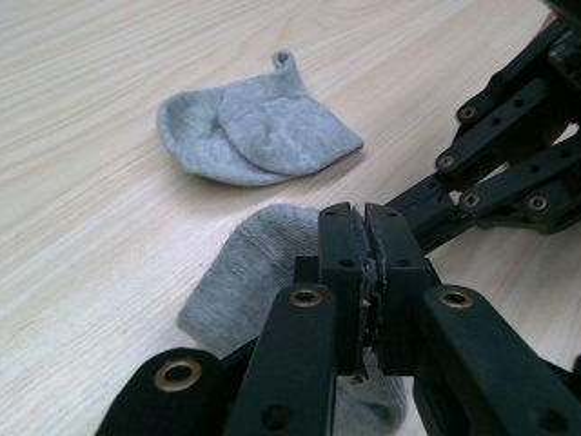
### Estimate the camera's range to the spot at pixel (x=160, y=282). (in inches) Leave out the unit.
6.7

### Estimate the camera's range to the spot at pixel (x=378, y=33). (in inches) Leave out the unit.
11.5

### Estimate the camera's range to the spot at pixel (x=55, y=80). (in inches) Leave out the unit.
9.4

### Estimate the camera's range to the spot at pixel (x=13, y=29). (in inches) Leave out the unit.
10.4

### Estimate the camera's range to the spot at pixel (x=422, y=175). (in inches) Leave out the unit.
8.4

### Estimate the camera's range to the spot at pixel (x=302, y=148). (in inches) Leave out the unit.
8.1

